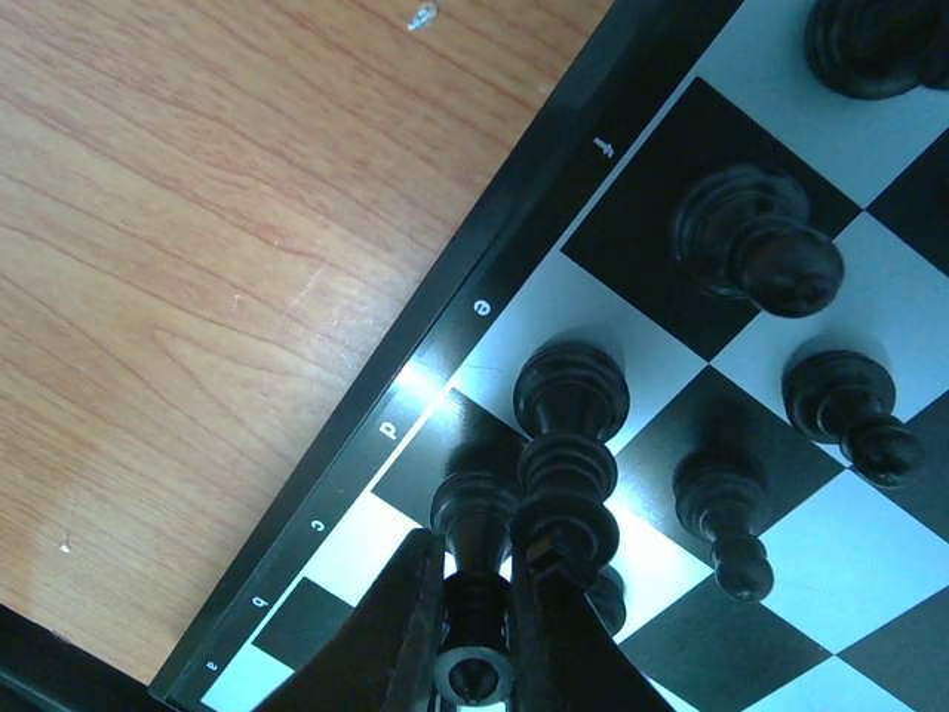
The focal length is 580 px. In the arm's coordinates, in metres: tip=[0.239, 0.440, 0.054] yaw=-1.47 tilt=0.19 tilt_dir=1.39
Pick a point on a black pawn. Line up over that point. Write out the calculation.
Black pawn: pixel (838, 392)
Where the gripper would land: (481, 561)
Error right in the image ≈ 0.052 m
Error up in the image ≈ 0.030 m
Image right, in the arm's axes = (cos(yaw), sin(yaw)) = (cos(-1.47), sin(-1.47)) = (0.101, -0.995)
Image up, in the arm's axes = (-sin(yaw), cos(yaw)) = (0.995, 0.101)
Move = error right · image right + error up · image up = 0.052 · (0.101, -0.995) + 0.030 · (0.995, 0.101) = (0.035, -0.049) m
Goal = tip + move = (0.239, 0.440) + (0.035, -0.049) = (0.274, 0.391) m
Distance to move = √(0.035² + (-0.049)²) = 0.060 m
Lined up to begin with (within 0.02 m)? 0.060 ≥ 0.02, so no
